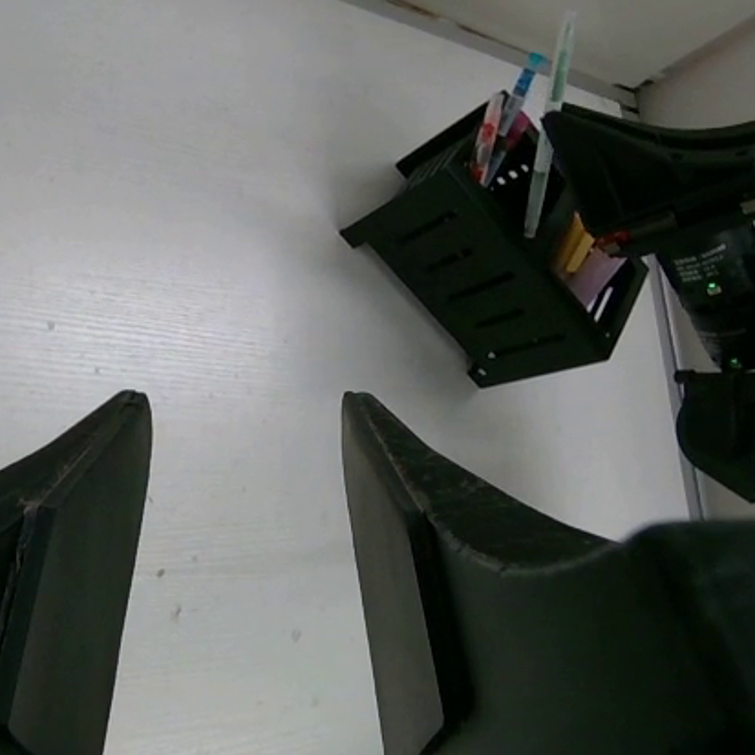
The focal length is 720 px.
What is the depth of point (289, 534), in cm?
50.5
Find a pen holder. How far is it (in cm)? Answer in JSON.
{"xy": [446, 234], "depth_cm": 51.8}
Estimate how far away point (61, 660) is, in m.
0.09
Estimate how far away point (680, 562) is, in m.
0.03
